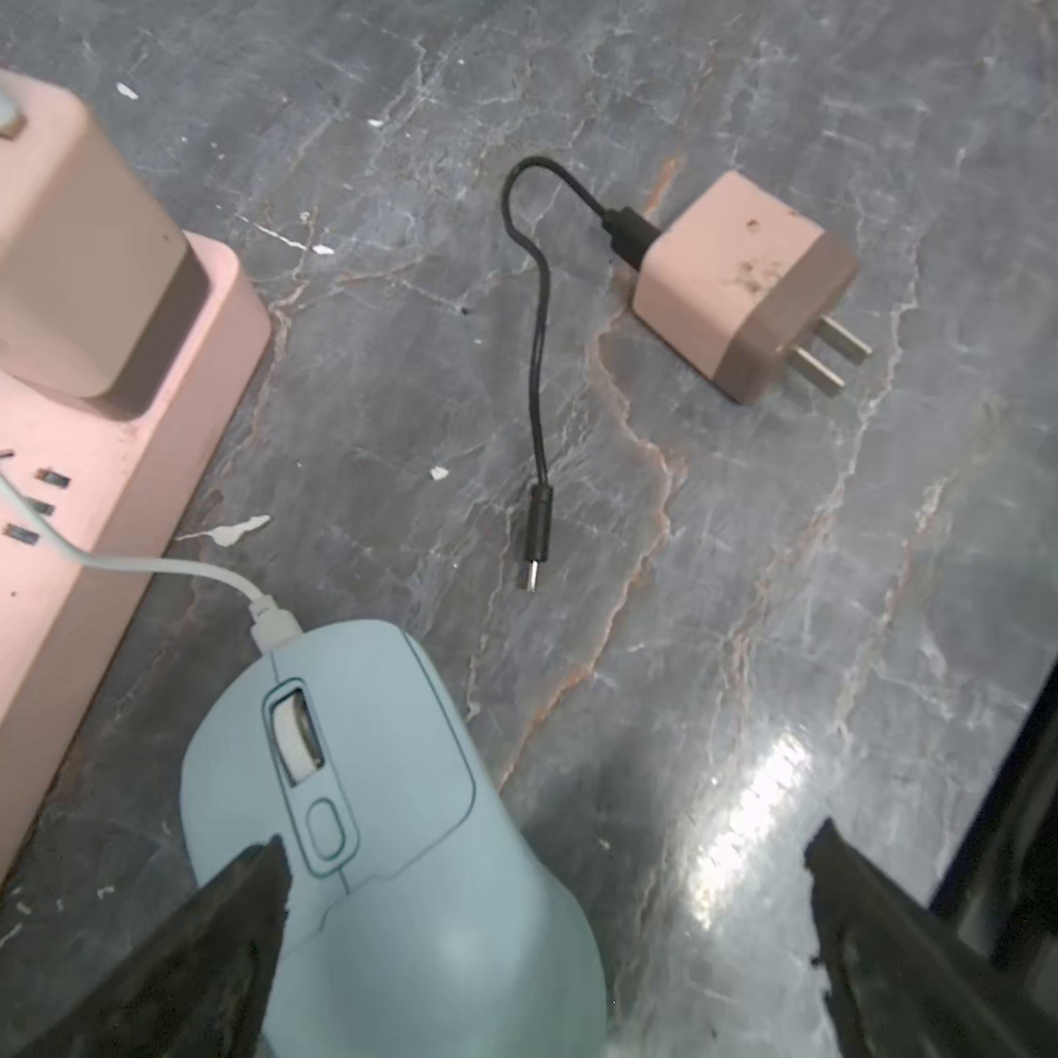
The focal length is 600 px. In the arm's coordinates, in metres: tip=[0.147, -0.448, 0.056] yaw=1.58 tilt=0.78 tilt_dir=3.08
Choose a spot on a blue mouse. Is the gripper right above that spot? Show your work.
Blue mouse: at (400, 826)
Spot straight below the gripper: (535, 843)
Offset right in the image ≈ -0.026 m
Offset up in the image ≈ 0.004 m
Image right, in the arm's axes = (cos(yaw), sin(yaw)) = (cos(1.58), sin(1.58)) = (-0.009, 1.000)
Image up, in the arm's axes = (-sin(yaw), cos(yaw)) = (-1.000, -0.009)
Move = offset right × image right + offset up × image up = -0.026 × (-0.009, 1.000) + 0.004 × (-1.000, -0.009) = (-0.004, -0.026) m
New position = tip + move = (0.147, -0.448) + (-0.004, -0.026) = (0.143, -0.474) m
Length of the move = √((-0.004)² + (-0.026)²) = 0.026 m
Lined up (within 0.02 m)? 0.026 ≥ 0.02, so no
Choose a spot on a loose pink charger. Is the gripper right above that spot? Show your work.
Loose pink charger: at (735, 284)
Spot straight below the gripper: (535, 843)
Offset right in the image ≈ 0.051 m
Offset up in the image ≈ 0.122 m
Image right, in the arm's axes = (cos(yaw), sin(yaw)) = (cos(1.58), sin(1.58)) = (-0.009, 1.000)
Image up, in the arm's axes = (-sin(yaw), cos(yaw)) = (-1.000, -0.009)
Move = offset right × image right + offset up × image up = 0.051 × (-0.009, 1.000) + 0.122 × (-1.000, -0.009) = (-0.122, 0.050) m
New position = tip + move = (0.147, -0.448) + (-0.122, 0.050) = (0.025, -0.398) m
Length of the move = √((-0.122)² + 0.050²) = 0.132 m
Lined up (within 0.02 m)? 0.132 ≥ 0.02, so no
